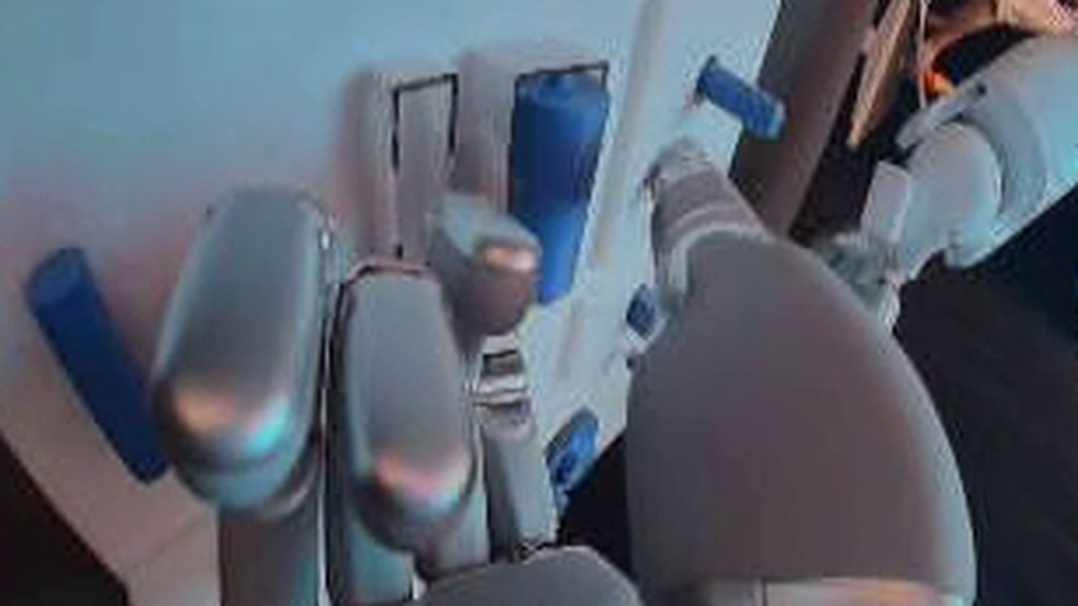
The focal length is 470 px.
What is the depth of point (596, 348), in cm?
28.8
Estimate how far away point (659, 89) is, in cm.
21.2
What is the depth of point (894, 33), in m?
1.275
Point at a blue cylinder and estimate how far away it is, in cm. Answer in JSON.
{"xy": [554, 124], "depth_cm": 12.9}
